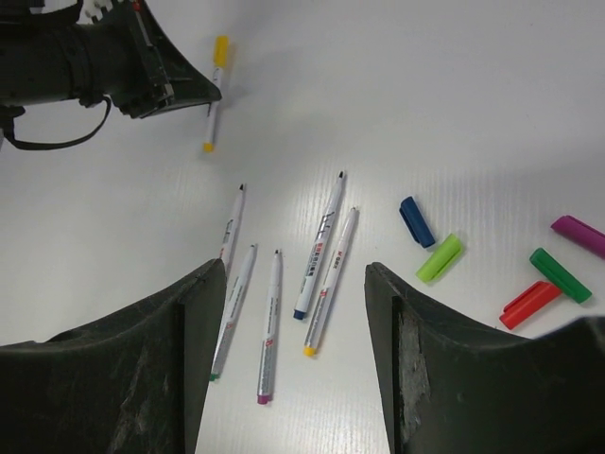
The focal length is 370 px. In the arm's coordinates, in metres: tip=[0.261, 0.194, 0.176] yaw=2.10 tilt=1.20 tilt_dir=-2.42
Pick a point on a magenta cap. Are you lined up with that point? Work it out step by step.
Magenta cap: at (565, 226)
Spot straight below the gripper: (397, 295)
Error right in the picture ≈ 0.118 m
Error up in the picture ≈ 0.041 m
Picture right, in the arm's axes = (cos(yaw), sin(yaw)) = (cos(2.10), sin(2.10)) = (-0.505, 0.863)
Picture up, in the arm's axes = (-sin(yaw), cos(yaw)) = (-0.863, -0.505)
Move = error right × picture right + error up × picture up = 0.118 × (-0.505, 0.863) + 0.041 × (-0.863, -0.505) = (-0.095, 0.081) m
Target = tip + move = (0.261, 0.194) + (-0.095, 0.081) = (0.166, 0.275) m
Distance to move = √((-0.095)² + 0.081²) = 0.125 m
Lined up (within 0.02 m)? 0.125 ≥ 0.02, so no
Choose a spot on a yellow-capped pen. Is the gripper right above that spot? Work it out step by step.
Yellow-capped pen: at (221, 46)
Spot straight below the gripper: (397, 295)
Error right in the picture ≈ -0.183 m
Error up in the picture ≈ 0.290 m
Picture right, in the arm's axes = (cos(yaw), sin(yaw)) = (cos(2.10), sin(2.10)) = (-0.505, 0.863)
Picture up, in the arm's axes = (-sin(yaw), cos(yaw)) = (-0.863, -0.505)
Move = error right × picture right + error up × picture up = -0.183 × (-0.505, 0.863) + 0.290 × (-0.863, -0.505) = (-0.158, -0.304) m
Target = tip + move = (0.261, 0.194) + (-0.158, -0.304) = (0.103, -0.110) m
Distance to move = √((-0.158)² + (-0.304)²) = 0.343 m
Lined up (within 0.02 m)? 0.343 ≥ 0.02, so no
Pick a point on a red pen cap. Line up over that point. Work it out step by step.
Red pen cap: at (543, 292)
Spot straight below the gripper: (397, 295)
Error right in the picture ≈ 0.098 m
Error up in the picture ≈ -0.002 m
Picture right, in the arm's axes = (cos(yaw), sin(yaw)) = (cos(2.10), sin(2.10)) = (-0.505, 0.863)
Picture up, in the arm's axes = (-sin(yaw), cos(yaw)) = (-0.863, -0.505)
Move = error right × picture right + error up × picture up = 0.098 × (-0.505, 0.863) + (-0.002) × (-0.863, -0.505) = (-0.048, 0.086) m
Target = tip + move = (0.261, 0.194) + (-0.048, 0.086) = (0.213, 0.280) m
Distance to move = √((-0.048)² + 0.086²) = 0.098 m
Lined up already (within 0.02 m)? 0.098 ≥ 0.02, so no
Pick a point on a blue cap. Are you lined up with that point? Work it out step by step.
Blue cap: at (410, 213)
Spot straight below the gripper: (397, 295)
Error right in the picture ≈ 0.016 m
Error up in the picture ≈ 0.063 m
Picture right, in the arm's axes = (cos(yaw), sin(yaw)) = (cos(2.10), sin(2.10)) = (-0.505, 0.863)
Picture up, in the arm's axes = (-sin(yaw), cos(yaw)) = (-0.863, -0.505)
Move = error right × picture right + error up × picture up = 0.016 × (-0.505, 0.863) + 0.063 × (-0.863, -0.505) = (-0.062, -0.018) m
Target = tip + move = (0.261, 0.194) + (-0.062, -0.018) = (0.199, 0.176) m
Distance to move = √((-0.062)² + (-0.018)²) = 0.065 m
Lined up (within 0.02 m)? 0.065 ≥ 0.02, so no
